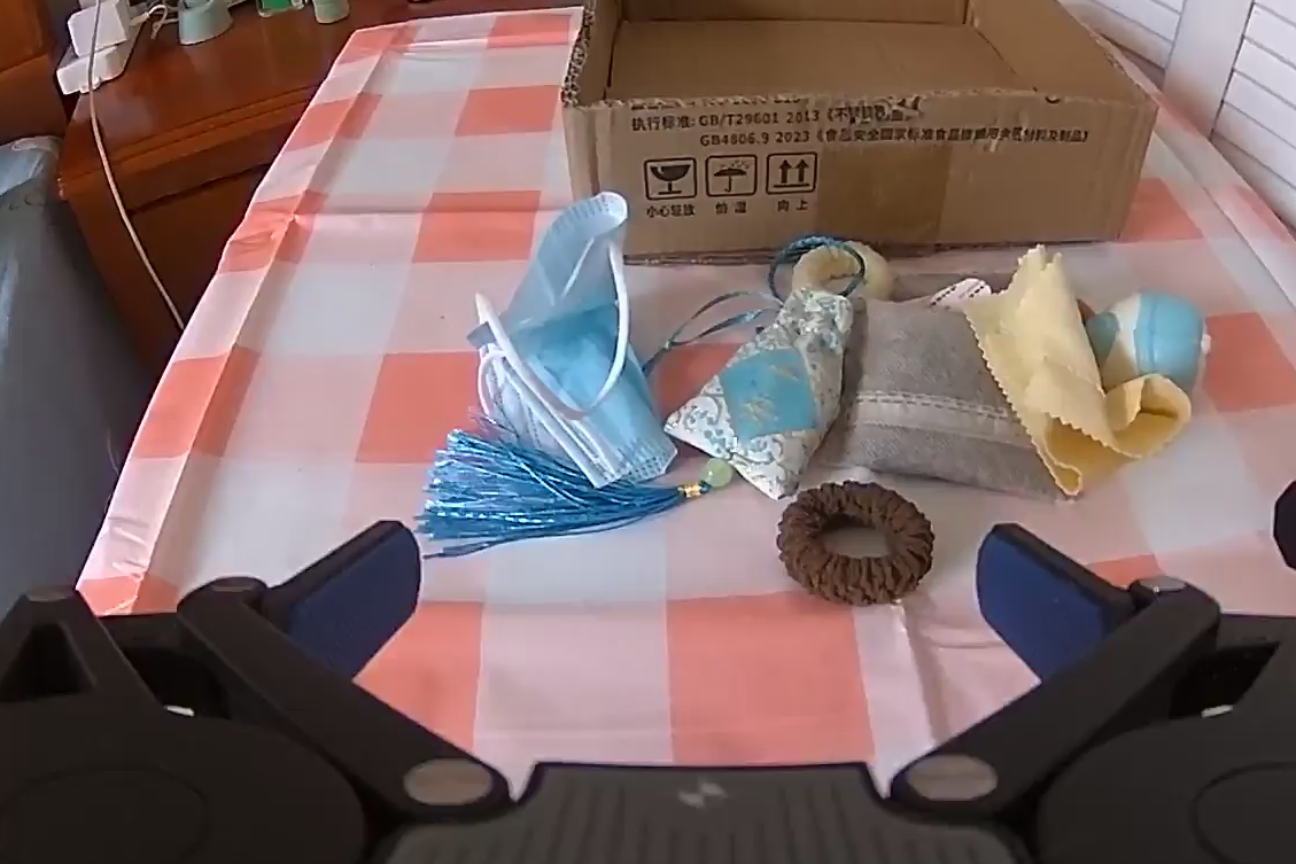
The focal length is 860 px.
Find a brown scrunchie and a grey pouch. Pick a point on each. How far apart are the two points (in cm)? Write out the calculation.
Brown scrunchie: at (855, 546), depth ≈ 25.9 cm
Grey pouch: at (926, 406), depth ≈ 28.2 cm
Offset in the image plane ≈ 5.0 cm
Depth offset = 28.2 − 25.9 = 2.3 cm
Straight-line distance = √(offset in the image plane² + depth offset²) = √(5.0² + 2.3²) = 5.5 cm
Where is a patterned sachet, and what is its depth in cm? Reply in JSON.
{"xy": [768, 401], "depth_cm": 28.1}
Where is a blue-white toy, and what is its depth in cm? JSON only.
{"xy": [1150, 339], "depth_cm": 27.9}
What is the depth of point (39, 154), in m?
0.60
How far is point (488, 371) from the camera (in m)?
0.31
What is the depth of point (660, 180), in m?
0.34
